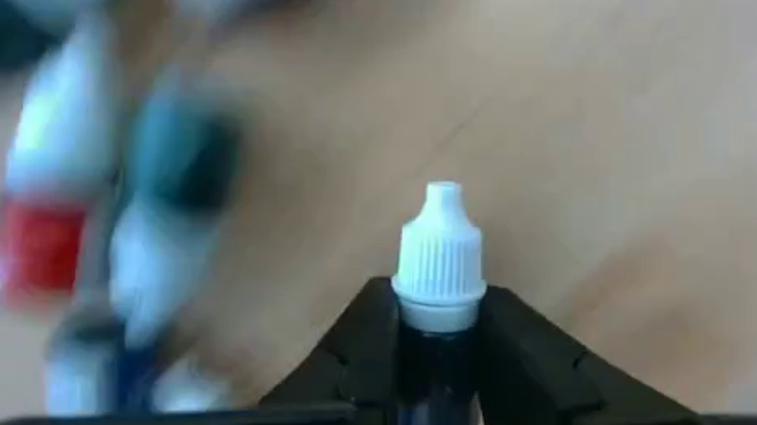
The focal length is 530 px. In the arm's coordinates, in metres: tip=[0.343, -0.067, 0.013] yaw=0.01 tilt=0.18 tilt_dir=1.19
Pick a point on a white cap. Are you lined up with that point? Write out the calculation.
White cap: at (438, 259)
Going straight down, the gripper lands at: (442, 306)
Gap right in the picture ≈ -0.004 m
Gap up in the picture ≈ 0.014 m
Picture right, in the arm's axes = (cos(yaw), sin(yaw)) = (cos(0.01), sin(0.01)) = (1.000, 0.010)
Picture up, in the arm's axes = (-sin(yaw), cos(yaw)) = (-0.010, 1.000)
Move = gap right × picture right + gap up × picture up = -0.004 × (1.000, 0.010) + 0.014 × (-0.010, 1.000) = (-0.004, 0.014) m
New position = tip + move = (0.343, -0.067) + (-0.004, 0.014) = (0.339, -0.053) m
Length of the move = √((-0.004)² + 0.014²) = 0.015 m
Lined up (within 0.02 m)? 0.015 < 0.02, so yes
